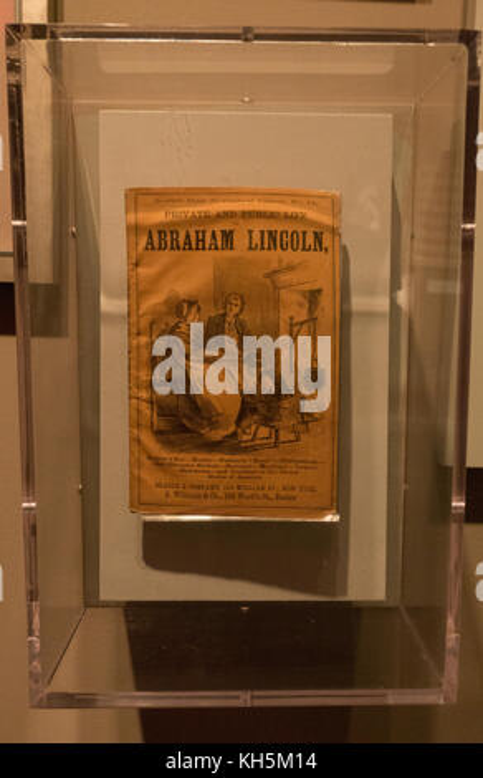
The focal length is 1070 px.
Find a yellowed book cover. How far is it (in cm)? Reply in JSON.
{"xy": [232, 351], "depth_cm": 53.8}
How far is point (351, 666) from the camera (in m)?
0.561
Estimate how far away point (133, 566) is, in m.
0.561
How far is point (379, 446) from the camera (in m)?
0.559
